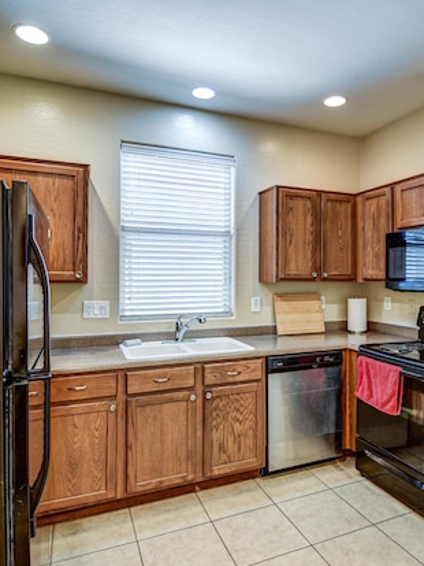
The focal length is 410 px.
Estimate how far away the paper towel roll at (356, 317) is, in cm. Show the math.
Endpoints: (356, 297), (356, 333)
Real size ≈ 33.1 cm
Size in pixels = 333 - 297 = 36 px
Distance = focal length · real size / size in pixels = 410 · 33.1 / 36 = 377.0 cm
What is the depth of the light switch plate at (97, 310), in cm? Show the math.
Endpoints: (82, 309), (110, 309)
Real size ≈ 19.9 cm
Size in pixels = 110 - 82 = 28 px
Distance = focal length · real size / size in pixels = 410 · 19.9 / 28 = 291.4 cm
